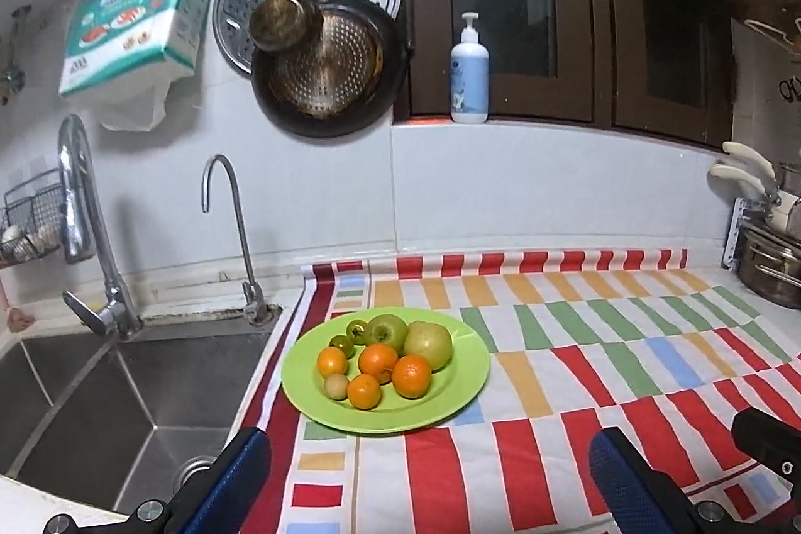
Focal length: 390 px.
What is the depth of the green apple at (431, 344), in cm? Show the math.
Actual span ≈ 5.2 cm
Edge pixels: (408, 330), (451, 356)
Apparent span = √((451 − 408)² + (356 − 330)²) = 50 px
Distance from the camera = focal length × actual span ÷ apparent span = 390 × 5.2 ÷ 50 = 40.6 cm
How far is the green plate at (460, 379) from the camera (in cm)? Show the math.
Actual span ≈ 21.7 cm
Edge pixels: (281, 376), (489, 364)
Apparent span = √((489 − 281)² + (376 − 364)²) = 208 px
Distance from the camera = focal length × actual span ÷ apparent span = 390 × 21.7 ÷ 208 = 40.7 cm
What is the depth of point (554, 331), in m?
0.48
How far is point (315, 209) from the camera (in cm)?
58.0
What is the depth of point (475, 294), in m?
0.58
